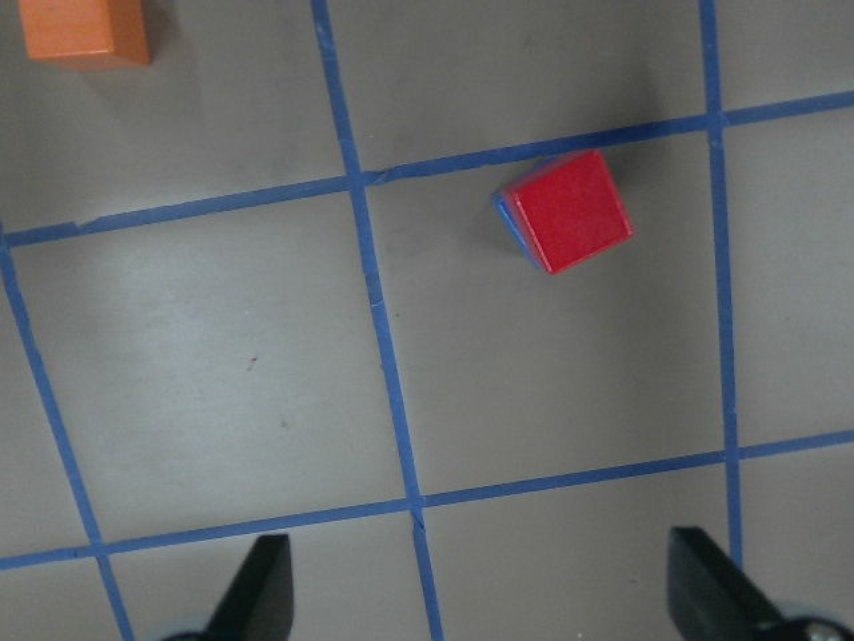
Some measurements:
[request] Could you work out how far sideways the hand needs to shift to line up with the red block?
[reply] Compared with the fingertips, the red block sits off to the side by 58 millimetres right.
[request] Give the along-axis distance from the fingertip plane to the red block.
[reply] Depth-wise, along the approach, the red block lies in front of the fingers by 168 millimetres.
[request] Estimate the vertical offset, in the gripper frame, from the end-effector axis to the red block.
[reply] To line the gripper up with the red block in its own frame, it must move 95 millimetres up.
